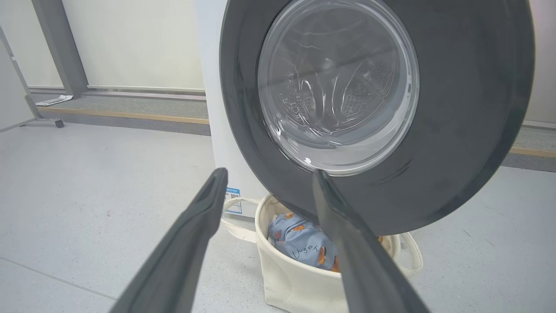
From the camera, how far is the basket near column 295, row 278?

0.42m

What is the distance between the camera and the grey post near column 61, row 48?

1.51m

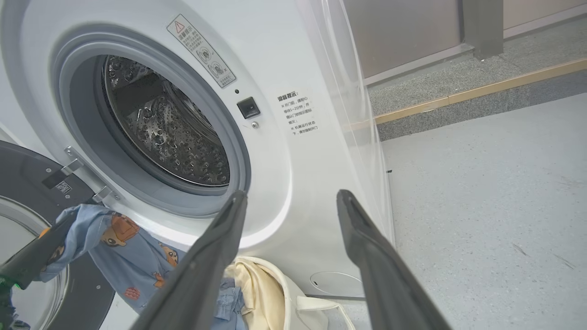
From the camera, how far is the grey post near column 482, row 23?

0.83m

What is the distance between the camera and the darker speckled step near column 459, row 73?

0.88m

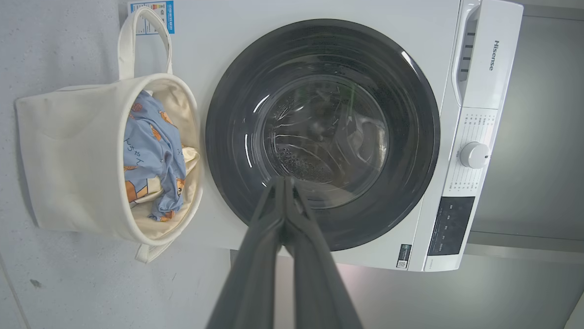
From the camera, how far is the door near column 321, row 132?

0.56m

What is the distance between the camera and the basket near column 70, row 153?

0.33m

